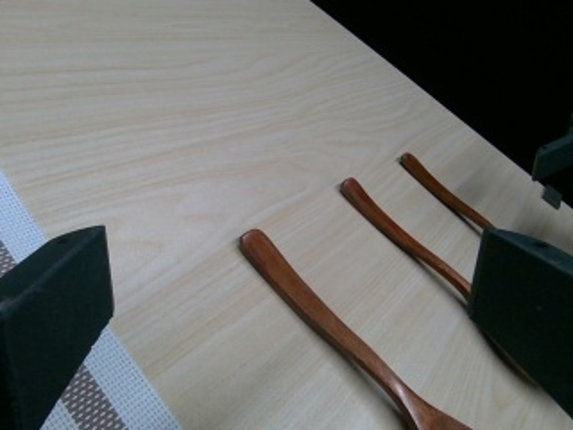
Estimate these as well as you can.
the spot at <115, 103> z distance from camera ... 229 millimetres.
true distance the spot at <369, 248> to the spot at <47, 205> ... 180 millimetres.
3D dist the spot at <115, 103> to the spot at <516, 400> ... 283 millimetres.
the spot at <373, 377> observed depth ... 177 millimetres.
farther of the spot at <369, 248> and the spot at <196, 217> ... The spot at <369, 248>.
